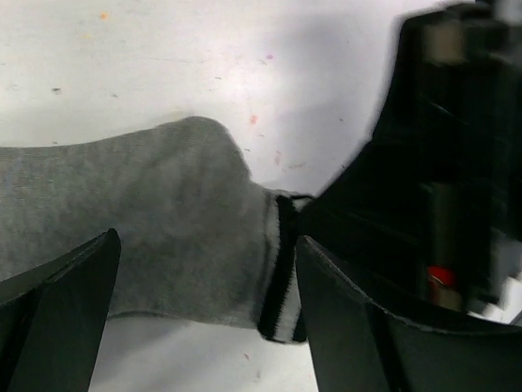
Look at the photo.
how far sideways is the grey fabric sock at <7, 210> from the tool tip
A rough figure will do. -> 8 cm left
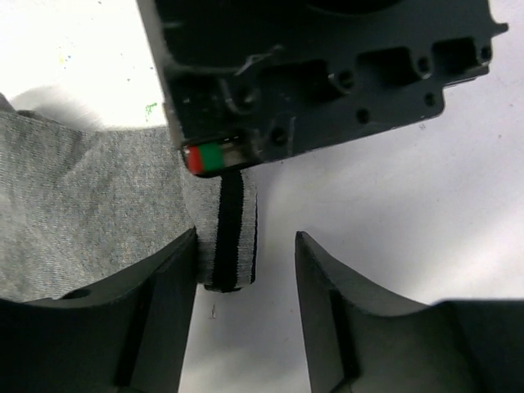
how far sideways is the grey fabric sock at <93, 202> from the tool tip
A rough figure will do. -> 8 cm left
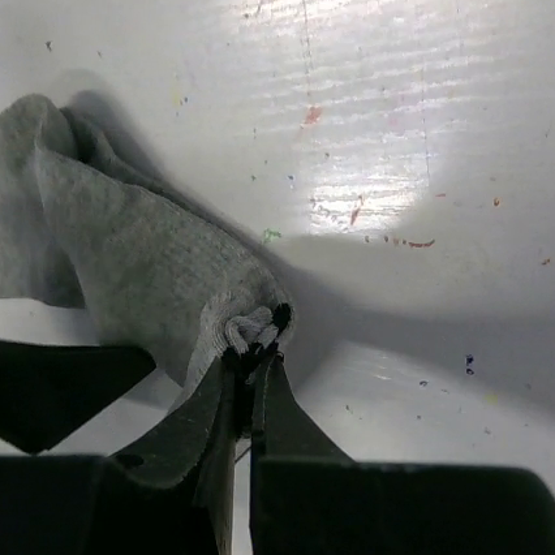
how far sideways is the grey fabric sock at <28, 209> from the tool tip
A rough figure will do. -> 9 cm left
